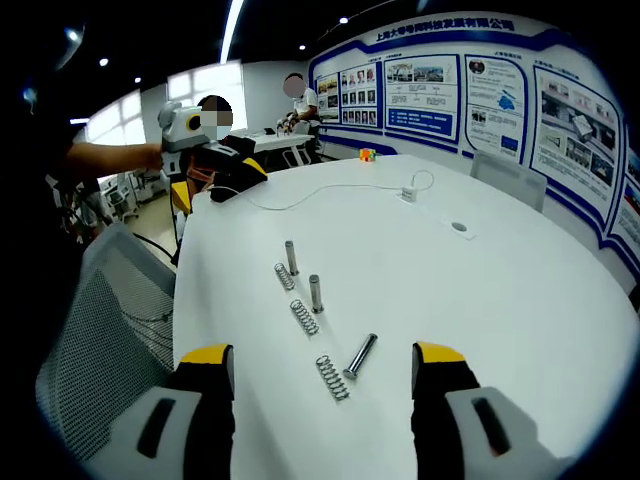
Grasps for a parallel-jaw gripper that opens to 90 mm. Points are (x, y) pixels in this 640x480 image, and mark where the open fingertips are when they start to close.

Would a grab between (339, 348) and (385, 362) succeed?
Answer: Yes

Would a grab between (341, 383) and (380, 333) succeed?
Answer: Yes

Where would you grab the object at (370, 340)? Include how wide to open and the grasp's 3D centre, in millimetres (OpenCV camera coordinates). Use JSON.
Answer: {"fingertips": [[349, 349], [375, 362]], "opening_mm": 33, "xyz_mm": [42, 119, 206]}

